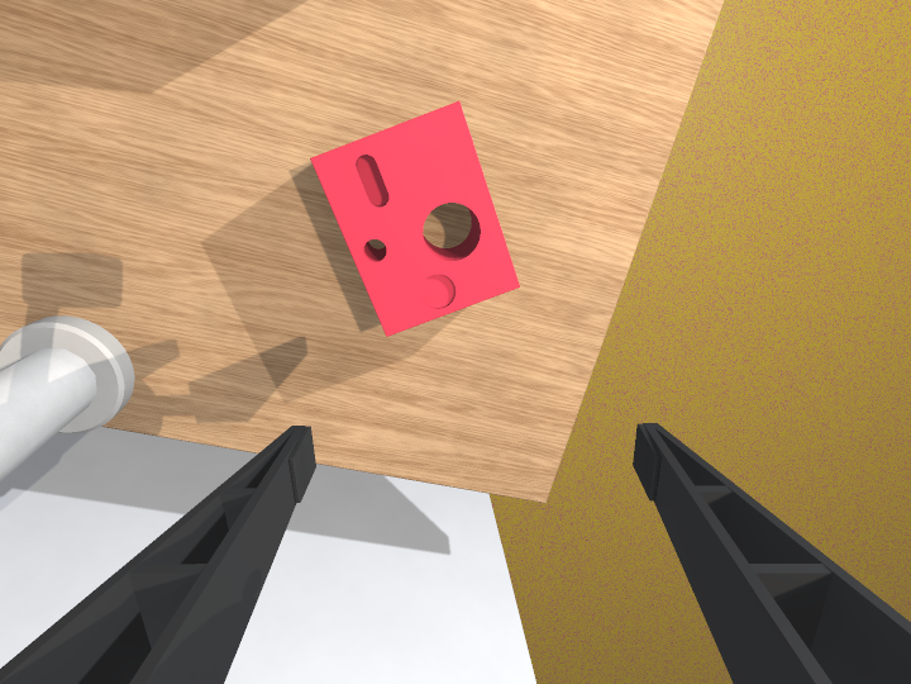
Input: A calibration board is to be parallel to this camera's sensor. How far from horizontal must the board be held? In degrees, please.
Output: 20
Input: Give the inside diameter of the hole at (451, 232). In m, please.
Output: 0.04
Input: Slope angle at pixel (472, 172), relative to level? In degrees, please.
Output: 0
